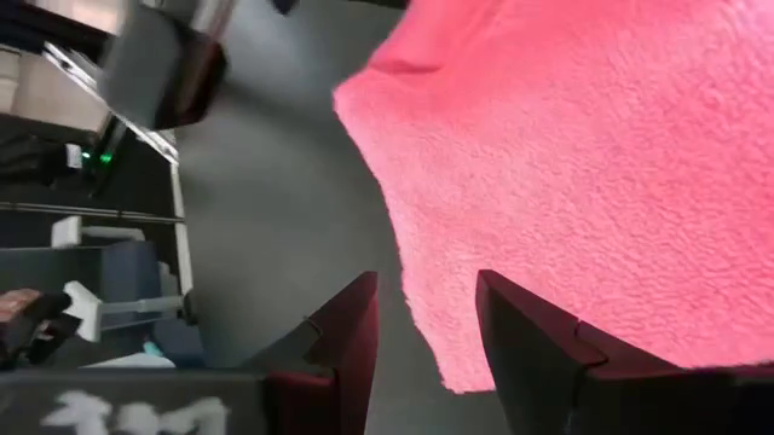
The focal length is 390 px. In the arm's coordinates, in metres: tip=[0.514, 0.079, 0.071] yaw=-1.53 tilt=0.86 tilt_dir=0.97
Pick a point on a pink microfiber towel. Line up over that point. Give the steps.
Pink microfiber towel: pixel (558, 120)
Going straight down, the gripper lands at: (533, 278)
Error right in the picture ≈ 0.014 m
Error up in the picture ≈ 0.064 m
Picture right, in the arm's axes = (cos(yaw), sin(yaw)) = (cos(-1.53), sin(-1.53)) = (0.041, -0.999)
Picture up, in the arm's axes = (-sin(yaw), cos(yaw)) = (0.999, 0.041)
Move = error right × picture right + error up × picture up = 0.014 × (0.041, -0.999) + 0.064 × (0.999, 0.041) = (0.065, -0.011) m
New position = tip + move = (0.514, 0.079) + (0.065, -0.011) = (0.579, 0.068) m
Length of the move = √(0.065² + (-0.011)²) = 0.066 m
Lined up to begin with (within 0.02 m)? 0.066 ≥ 0.02, so no
